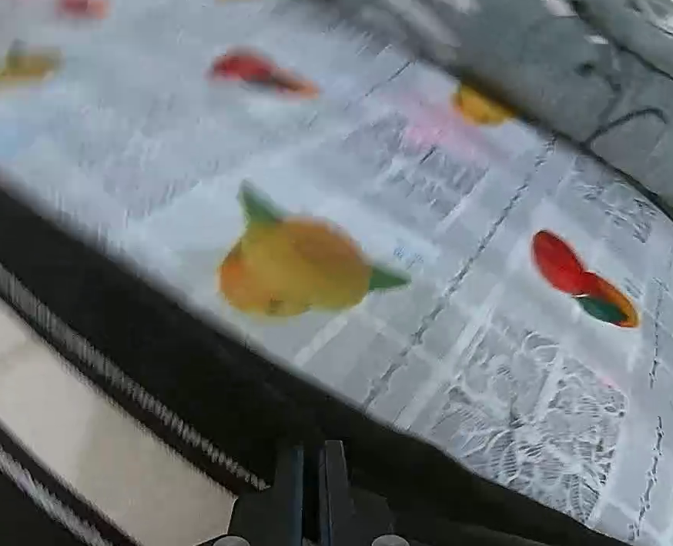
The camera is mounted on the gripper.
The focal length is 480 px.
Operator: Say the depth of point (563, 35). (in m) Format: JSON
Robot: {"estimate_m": 0.282}
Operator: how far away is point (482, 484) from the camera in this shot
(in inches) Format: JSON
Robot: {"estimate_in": 5.5}
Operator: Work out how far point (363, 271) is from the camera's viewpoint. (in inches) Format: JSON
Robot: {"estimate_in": 8.1}
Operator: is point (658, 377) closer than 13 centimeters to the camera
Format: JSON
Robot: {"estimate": false}
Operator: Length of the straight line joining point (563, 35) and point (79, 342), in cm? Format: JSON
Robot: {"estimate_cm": 34.6}
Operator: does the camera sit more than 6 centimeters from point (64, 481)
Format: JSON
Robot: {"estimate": true}
